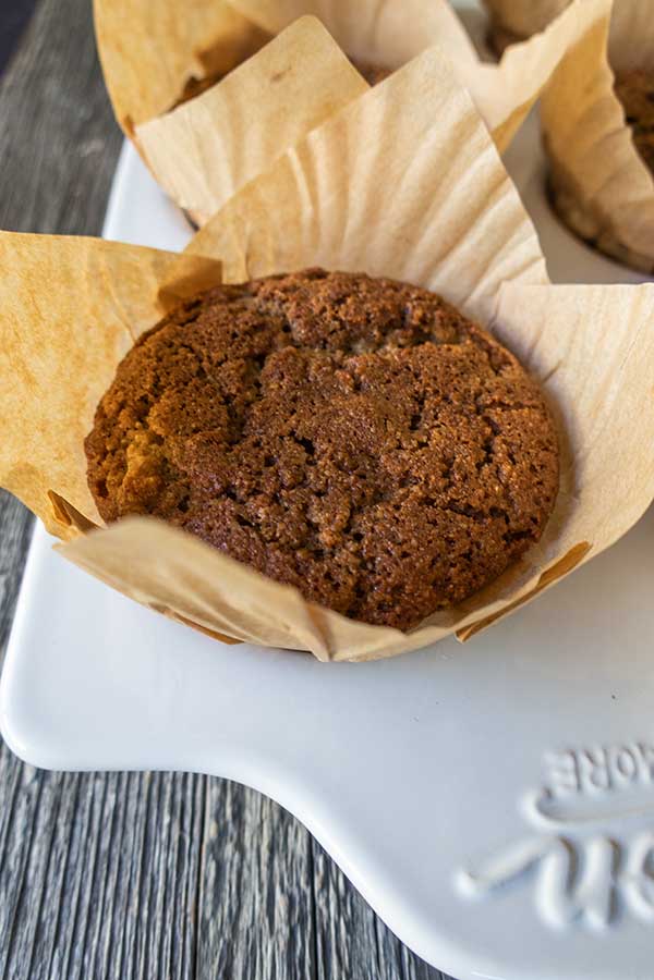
<question>At what distance from the camera does the muffin near (334,442) appear?</question>
<answer>22.5 cm</answer>
<question>What is the real-world size of the muffin near (334,442) at its longest?</question>
<answer>6.9 cm</answer>
